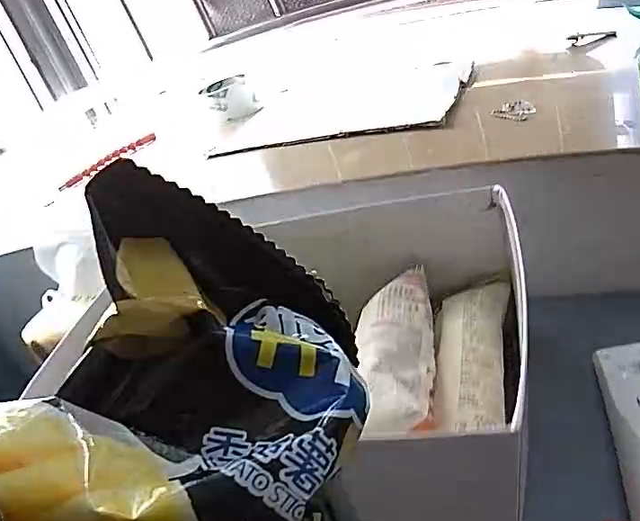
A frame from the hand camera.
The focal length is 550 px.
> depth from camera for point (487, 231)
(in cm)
36.8 cm
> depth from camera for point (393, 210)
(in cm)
37.7 cm
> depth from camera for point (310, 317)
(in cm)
11.4 cm
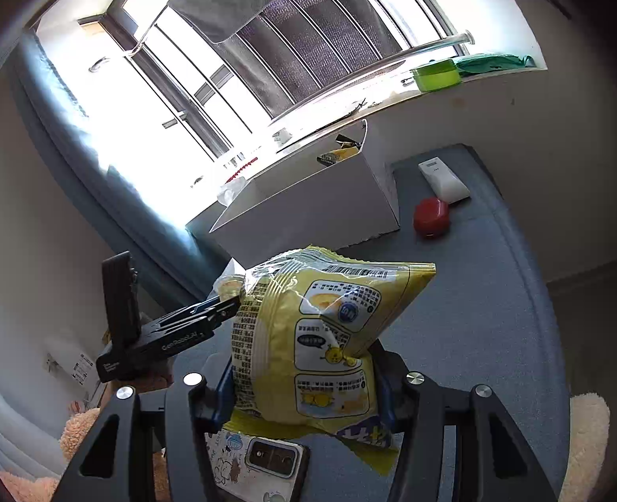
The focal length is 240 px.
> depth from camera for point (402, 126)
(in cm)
42.2 cm
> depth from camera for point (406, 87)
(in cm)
49.9 cm
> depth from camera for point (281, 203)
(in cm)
32.5 cm
